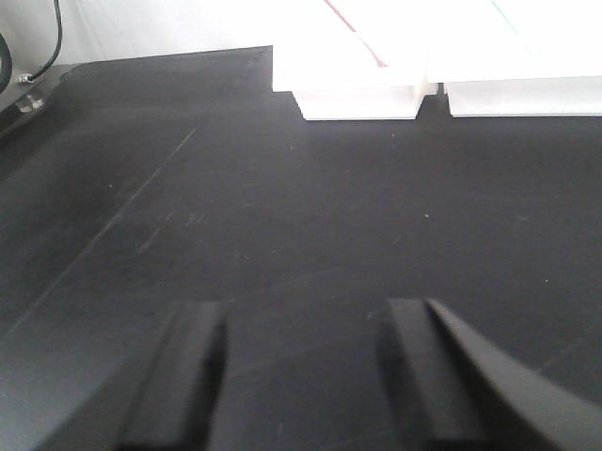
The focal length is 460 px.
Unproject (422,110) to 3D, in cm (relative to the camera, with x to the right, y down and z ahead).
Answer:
(12.7, -10.4, 48.1)

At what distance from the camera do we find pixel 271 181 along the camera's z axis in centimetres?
46.1

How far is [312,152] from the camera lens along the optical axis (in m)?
0.480

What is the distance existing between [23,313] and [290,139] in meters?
0.305

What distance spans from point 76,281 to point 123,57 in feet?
1.907

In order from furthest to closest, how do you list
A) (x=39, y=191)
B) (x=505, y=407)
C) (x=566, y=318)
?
1. (x=39, y=191)
2. (x=566, y=318)
3. (x=505, y=407)

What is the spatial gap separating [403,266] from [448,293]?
0.039 metres

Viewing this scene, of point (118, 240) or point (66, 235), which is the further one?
point (66, 235)

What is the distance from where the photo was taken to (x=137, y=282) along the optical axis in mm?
404

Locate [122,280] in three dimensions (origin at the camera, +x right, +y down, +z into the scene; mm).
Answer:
(-156, 61, 410)

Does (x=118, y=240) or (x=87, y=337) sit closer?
(x=87, y=337)

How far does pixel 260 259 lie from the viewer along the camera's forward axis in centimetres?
38.3

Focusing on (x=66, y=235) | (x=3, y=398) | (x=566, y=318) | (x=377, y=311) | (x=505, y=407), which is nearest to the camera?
(x=505, y=407)

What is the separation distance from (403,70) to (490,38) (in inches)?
3.77

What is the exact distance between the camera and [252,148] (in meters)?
0.518

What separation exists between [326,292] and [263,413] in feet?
0.309

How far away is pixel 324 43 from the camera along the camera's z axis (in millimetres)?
490

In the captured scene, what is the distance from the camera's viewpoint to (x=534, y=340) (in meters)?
0.272

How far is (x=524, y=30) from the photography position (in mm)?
470

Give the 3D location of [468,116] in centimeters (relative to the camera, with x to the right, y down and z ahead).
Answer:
(16.0, -9.0, 44.1)

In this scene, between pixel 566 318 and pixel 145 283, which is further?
pixel 145 283

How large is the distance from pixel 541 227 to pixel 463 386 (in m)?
0.288

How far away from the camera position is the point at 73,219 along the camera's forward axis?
0.510 metres
